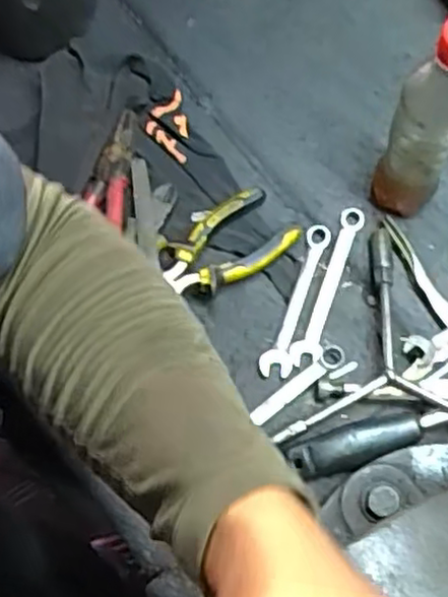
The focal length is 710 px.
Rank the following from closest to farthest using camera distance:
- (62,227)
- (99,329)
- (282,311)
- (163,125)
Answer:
(99,329), (62,227), (282,311), (163,125)

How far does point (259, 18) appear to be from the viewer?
715 millimetres

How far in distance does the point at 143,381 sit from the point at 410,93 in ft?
1.118

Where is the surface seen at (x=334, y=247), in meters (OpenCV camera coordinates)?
(0.098, -0.042, 0.633)

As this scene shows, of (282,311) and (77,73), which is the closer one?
(282,311)

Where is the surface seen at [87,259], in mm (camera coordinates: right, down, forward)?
(-59, -15, 322)

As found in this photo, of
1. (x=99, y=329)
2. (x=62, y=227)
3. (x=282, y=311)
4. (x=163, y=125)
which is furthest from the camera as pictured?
(x=163, y=125)

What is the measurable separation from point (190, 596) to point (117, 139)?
1.314ft

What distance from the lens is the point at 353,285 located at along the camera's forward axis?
24.62 inches

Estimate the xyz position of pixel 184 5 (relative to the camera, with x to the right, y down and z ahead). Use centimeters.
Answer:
(-3.6, -27.2, 73.8)

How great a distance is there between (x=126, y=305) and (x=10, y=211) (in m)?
0.062

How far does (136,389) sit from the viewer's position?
275mm

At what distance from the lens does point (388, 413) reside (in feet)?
1.845

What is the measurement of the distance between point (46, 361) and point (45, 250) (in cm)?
5.2

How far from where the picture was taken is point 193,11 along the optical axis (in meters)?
0.732

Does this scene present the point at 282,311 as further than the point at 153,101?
No

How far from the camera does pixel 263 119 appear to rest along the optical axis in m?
0.676

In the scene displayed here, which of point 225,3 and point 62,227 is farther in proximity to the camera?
point 225,3

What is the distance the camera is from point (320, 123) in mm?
671

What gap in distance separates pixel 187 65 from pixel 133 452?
0.520 metres

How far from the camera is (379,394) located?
1.862 ft

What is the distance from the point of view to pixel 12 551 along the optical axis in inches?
31.99

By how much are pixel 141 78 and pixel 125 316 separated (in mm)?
434
